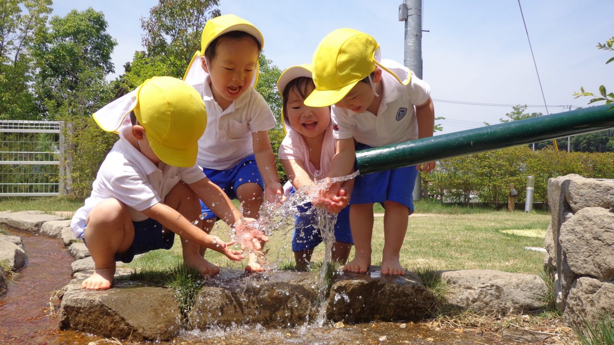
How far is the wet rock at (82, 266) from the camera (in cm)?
331.6
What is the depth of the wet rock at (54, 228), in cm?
537.5
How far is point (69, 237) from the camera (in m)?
4.73
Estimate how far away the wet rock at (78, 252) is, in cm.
410.9
